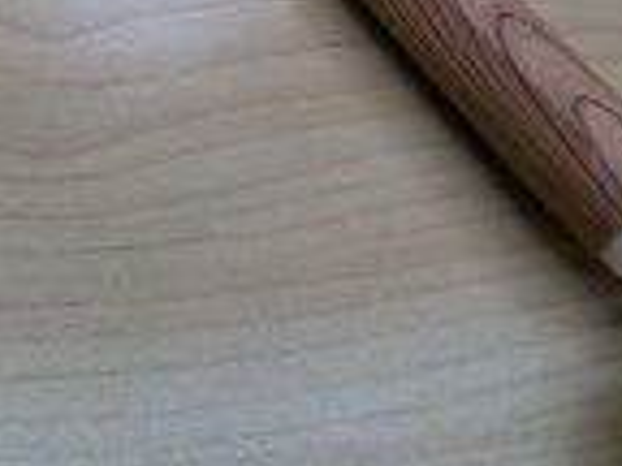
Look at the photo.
Find the distance between the point at column 45, row 390 and the camera. In inches, please. Return JSON. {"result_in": 4.6}
Estimate depth: the point at column 131, row 437. In inches, please. Return JSON. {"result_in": 4.6}
Please report the distance between the lens and the point at column 265, row 330. In inches, please. Return JSON. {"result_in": 5.2}
Could you work out the distance between the point at column 382, row 135 and the point at column 131, row 437, in inches? Return JSON. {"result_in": 2.7}
How far away from the viewer does the point at column 382, row 135 sit, in inches? Return JSON. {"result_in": 6.3}
I need the actual distance from the point at column 498, row 166 to the point at column 45, row 390, not the on-screen one. In inches, please. Return JSON. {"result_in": 3.4}
Measure how far the point at column 563, row 269 and the point at column 503, row 204 are from each other. In inches, please. Return JSON. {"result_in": 0.5}
